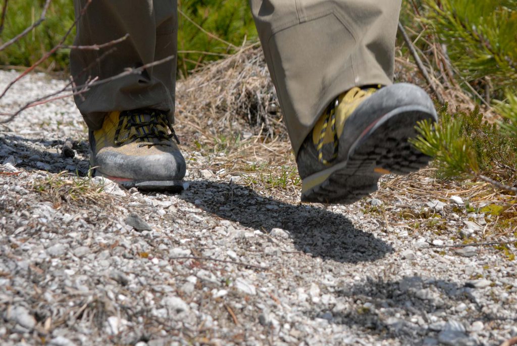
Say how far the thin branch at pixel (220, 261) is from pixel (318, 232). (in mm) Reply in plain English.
Straight-line distance, the thin branch at pixel (220, 261) to pixel (318, 232): 214 mm.
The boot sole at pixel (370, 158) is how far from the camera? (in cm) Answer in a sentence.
The distance from the camera to the boot sole at pixel (370, 158) is 113.2 cm.
